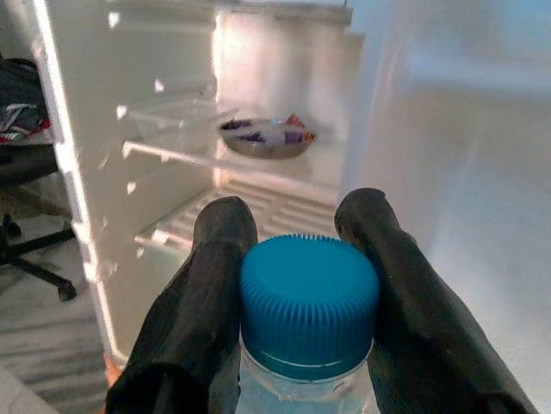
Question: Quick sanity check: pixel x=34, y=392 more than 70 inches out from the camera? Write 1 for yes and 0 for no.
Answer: 0

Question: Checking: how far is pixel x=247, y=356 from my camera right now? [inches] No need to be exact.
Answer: about 3 inches

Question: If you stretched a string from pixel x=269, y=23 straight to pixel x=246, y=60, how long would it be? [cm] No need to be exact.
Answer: about 8 centimeters

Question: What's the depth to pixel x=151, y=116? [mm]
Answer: about 540 millimeters

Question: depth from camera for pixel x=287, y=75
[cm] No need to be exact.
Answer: about 64 centimeters

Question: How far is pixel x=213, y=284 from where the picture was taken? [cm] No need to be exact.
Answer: about 6 centimeters

